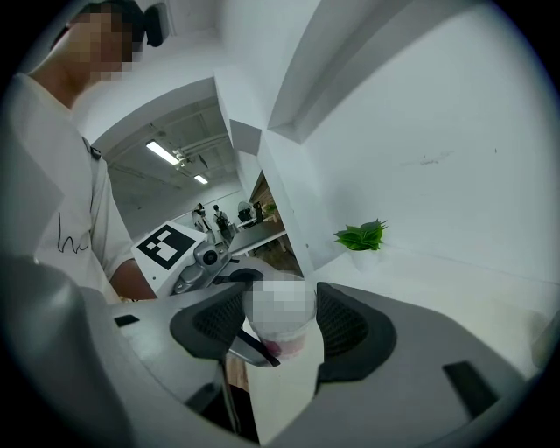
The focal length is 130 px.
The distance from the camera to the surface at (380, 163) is 35.2 cm.
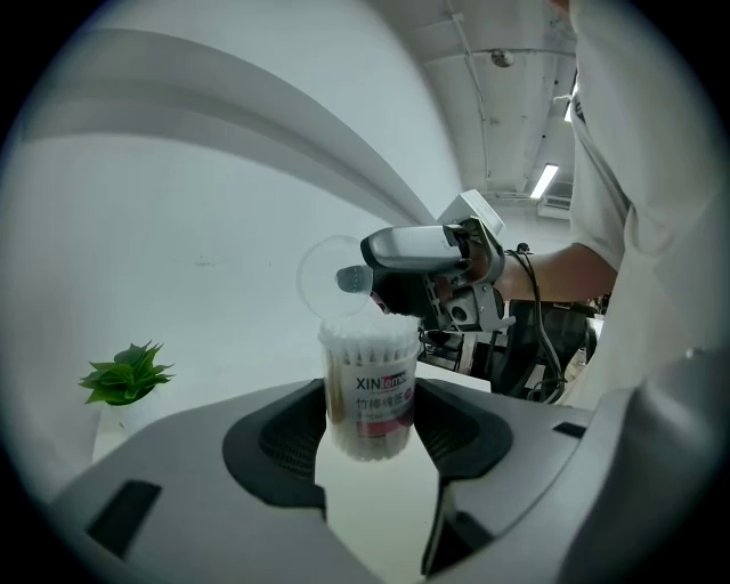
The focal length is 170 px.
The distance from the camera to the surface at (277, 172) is 41.7 cm.
